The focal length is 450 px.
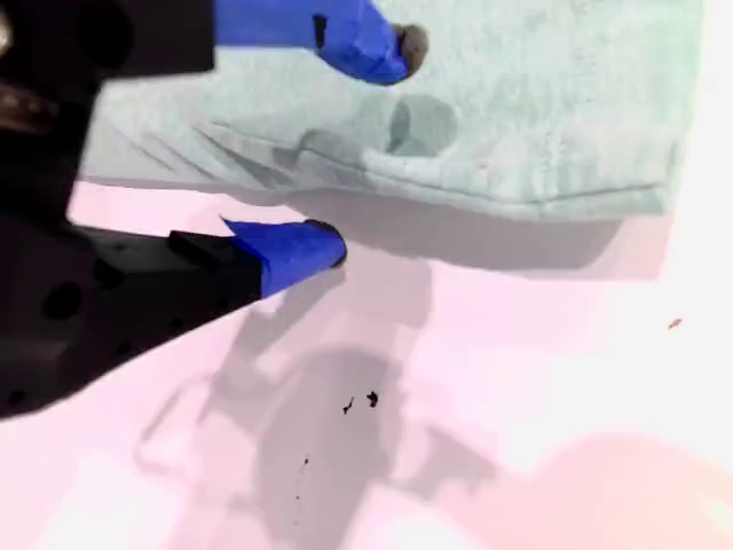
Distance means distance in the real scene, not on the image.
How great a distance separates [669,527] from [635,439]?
1.4 centimetres

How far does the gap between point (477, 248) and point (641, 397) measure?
0.138 feet

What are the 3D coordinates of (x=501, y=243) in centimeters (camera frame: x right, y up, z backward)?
(2.8, 0.8, -9.6)

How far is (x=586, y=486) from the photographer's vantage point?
79 millimetres

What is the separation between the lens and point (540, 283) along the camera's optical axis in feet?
0.295

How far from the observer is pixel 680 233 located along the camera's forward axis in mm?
78

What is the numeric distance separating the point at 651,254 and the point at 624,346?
1.7cm

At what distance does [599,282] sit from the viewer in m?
0.084

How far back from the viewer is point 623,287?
8.2 centimetres

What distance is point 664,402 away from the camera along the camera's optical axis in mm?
75

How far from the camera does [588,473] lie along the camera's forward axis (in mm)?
79

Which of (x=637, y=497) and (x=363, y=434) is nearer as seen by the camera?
(x=637, y=497)

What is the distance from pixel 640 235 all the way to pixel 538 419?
39 millimetres

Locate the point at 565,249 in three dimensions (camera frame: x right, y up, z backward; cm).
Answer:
(3.8, 0.6, -8.8)

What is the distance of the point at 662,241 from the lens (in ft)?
0.261

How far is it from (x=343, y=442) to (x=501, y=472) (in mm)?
38

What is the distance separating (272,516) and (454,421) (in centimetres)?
5.7

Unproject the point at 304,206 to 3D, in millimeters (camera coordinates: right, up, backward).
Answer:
(-19, 22, -131)

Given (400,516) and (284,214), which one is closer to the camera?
(400,516)

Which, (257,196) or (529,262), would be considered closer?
(529,262)

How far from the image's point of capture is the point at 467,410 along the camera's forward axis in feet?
0.306
